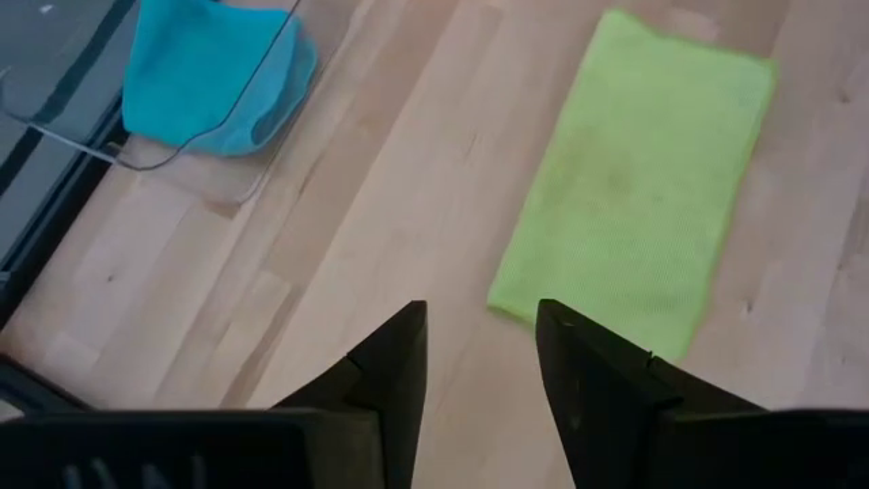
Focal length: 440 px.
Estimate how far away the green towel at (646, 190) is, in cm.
35.3
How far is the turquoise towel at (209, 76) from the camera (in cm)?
39.3
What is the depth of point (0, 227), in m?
0.399
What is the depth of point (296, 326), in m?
0.365
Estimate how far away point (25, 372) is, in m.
0.370
